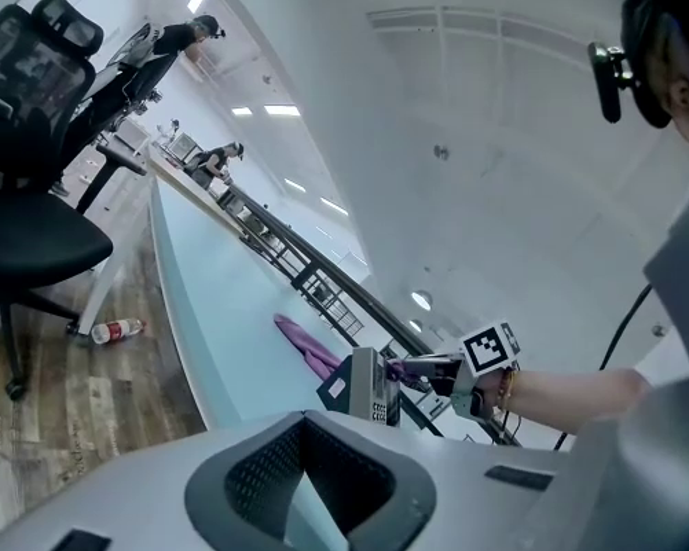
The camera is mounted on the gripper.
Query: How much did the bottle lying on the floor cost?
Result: Can't tell from the photo.
Query: Camera-to-bottle near (116,330) range?
Result: Approximately 0.576 meters.
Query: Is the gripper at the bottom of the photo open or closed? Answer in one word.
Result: Open
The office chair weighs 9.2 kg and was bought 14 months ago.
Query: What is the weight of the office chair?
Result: 9.2 kg
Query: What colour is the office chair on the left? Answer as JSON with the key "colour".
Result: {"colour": "black"}
Query: Find out if the point at (200,356) is farther than 0.06 meters from the camera
Yes or no?
Result: Yes.
Query: Find which of the point at (405,191) and the point at (150,334) lies farther from the camera.
Result: The point at (405,191).
